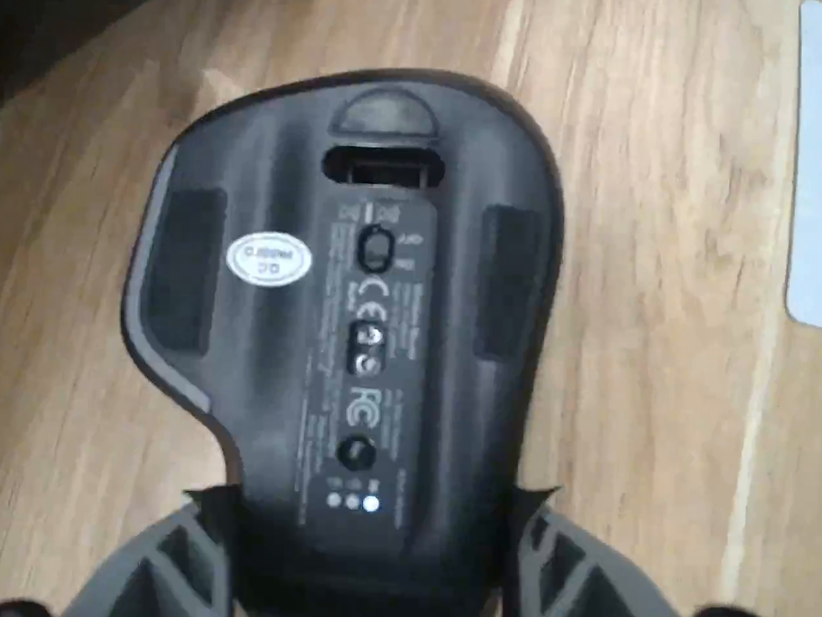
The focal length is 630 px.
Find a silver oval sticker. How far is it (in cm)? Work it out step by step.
Location: (265, 260)
Endpoints: (226, 259), (311, 259)
Size in pixels = 311 − 226 = 85 px
Actual size ≈ 1.6 cm
Depth = focal length × actual size / size in pixels = 630 × 1.6 / 85 = 11.9 cm
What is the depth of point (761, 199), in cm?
18.8
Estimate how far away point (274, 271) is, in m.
0.112
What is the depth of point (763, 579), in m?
0.167
